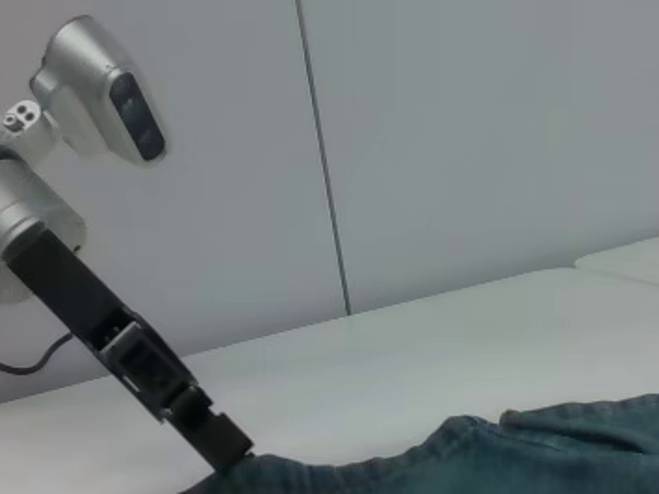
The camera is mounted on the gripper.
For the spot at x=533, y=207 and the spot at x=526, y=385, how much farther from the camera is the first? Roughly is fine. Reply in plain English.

0.31 m behind.

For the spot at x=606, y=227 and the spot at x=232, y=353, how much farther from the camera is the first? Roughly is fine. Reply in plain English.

0.14 m behind.

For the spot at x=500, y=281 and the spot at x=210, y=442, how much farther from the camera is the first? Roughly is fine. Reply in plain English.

0.43 m behind.

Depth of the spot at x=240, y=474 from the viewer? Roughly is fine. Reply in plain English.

0.53 m or so.

